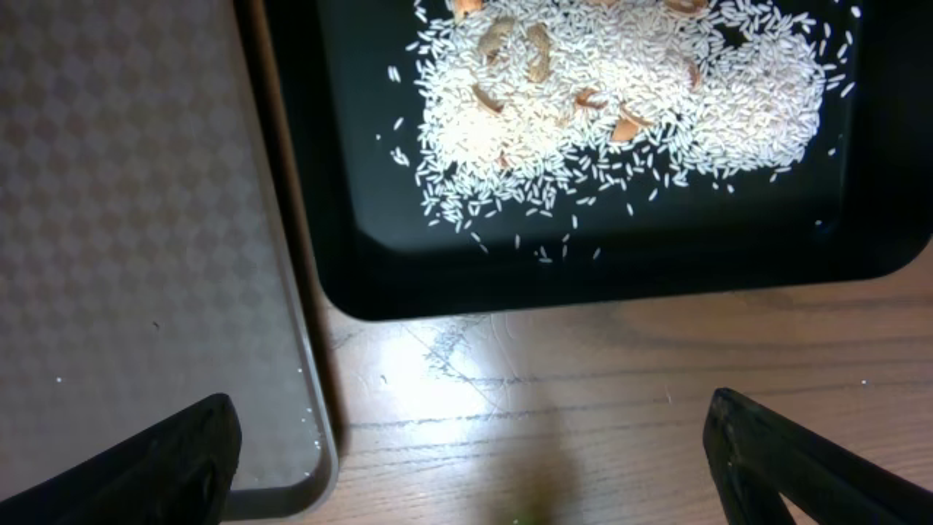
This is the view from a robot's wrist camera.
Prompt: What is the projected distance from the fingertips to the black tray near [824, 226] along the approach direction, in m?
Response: 0.155 meters.

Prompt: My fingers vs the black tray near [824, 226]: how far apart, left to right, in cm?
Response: Right: 18.5 centimeters.

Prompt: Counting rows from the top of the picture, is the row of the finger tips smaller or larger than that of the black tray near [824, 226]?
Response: Larger.

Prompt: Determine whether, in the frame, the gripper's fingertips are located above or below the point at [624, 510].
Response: Above.

